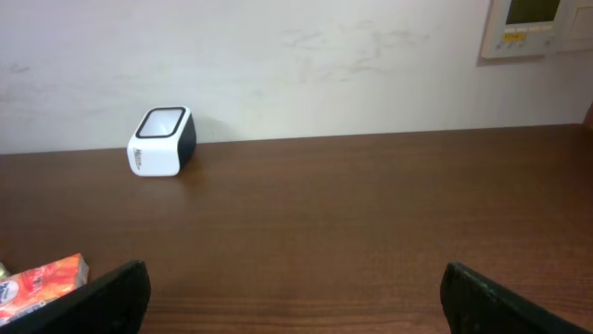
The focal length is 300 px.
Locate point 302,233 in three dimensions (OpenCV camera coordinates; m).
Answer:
(0.011, 0.083, 0.372)

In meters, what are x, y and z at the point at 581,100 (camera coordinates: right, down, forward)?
(0.577, -0.130, 0.598)

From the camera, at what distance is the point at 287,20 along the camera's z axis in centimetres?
53.2

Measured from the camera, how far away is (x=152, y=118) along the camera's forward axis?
0.551m

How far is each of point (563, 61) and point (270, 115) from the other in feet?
1.862

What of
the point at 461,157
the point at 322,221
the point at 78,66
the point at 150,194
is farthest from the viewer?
the point at 78,66

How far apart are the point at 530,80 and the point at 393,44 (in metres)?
0.284

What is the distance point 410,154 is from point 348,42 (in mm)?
233

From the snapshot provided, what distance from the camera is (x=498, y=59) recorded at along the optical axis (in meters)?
0.560

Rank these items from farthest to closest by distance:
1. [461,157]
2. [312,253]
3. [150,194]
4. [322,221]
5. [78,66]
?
1. [78,66]
2. [461,157]
3. [150,194]
4. [322,221]
5. [312,253]

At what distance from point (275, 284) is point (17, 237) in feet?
1.187

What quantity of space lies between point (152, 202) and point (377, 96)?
0.450 meters

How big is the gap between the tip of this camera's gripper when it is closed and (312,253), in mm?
255

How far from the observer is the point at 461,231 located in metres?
0.358

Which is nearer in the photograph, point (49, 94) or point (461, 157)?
point (461, 157)

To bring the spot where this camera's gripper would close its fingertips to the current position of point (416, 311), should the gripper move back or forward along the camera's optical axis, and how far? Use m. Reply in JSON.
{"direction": "forward", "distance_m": 0.175}

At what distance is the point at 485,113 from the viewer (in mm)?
613

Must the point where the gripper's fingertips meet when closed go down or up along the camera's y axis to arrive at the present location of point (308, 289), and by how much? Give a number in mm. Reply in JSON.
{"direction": "down", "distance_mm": 88}

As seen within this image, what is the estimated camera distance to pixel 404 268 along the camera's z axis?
31.4 cm

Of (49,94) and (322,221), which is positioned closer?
(322,221)

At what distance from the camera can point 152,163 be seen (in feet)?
1.675

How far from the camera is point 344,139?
61.6cm

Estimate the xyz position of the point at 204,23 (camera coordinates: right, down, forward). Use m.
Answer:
(-0.160, -0.255, 0.536)

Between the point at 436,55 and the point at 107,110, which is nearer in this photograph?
the point at 436,55

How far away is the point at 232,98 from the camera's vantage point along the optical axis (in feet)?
1.971

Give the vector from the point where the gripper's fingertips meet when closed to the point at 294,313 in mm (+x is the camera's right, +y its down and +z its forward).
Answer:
(1, 101, 181)

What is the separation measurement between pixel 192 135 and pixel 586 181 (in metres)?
0.648
